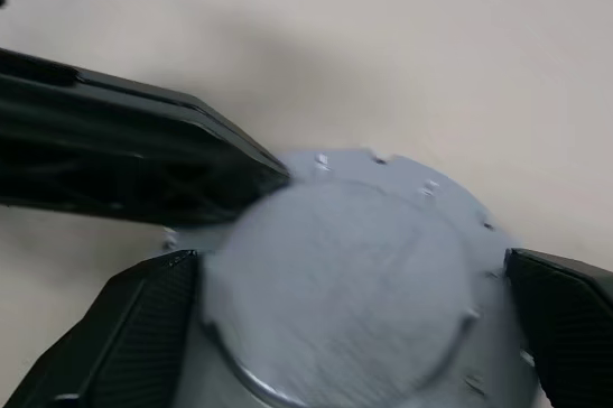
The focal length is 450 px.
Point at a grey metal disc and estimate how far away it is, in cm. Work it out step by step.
Pixel: (355, 340)
Endpoints: (200, 316), (512, 316)
Size in pixels = 512 - 200 = 312 px
Physical size ~ 6.4 cm
Distance from the camera = focal length * physical size / size in pixels = 450 * 6.4 / 312 = 9.2 cm
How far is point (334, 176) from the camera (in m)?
0.113
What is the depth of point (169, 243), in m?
0.112
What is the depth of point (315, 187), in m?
0.105
